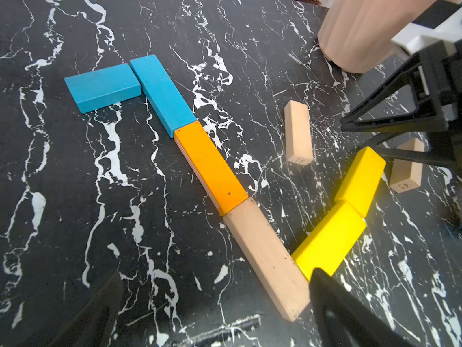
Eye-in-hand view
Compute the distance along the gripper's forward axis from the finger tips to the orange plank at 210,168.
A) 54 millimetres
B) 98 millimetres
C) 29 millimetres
B

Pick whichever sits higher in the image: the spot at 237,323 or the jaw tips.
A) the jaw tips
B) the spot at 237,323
A

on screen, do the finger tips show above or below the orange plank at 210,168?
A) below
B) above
A

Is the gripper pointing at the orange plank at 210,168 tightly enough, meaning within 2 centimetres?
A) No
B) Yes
B

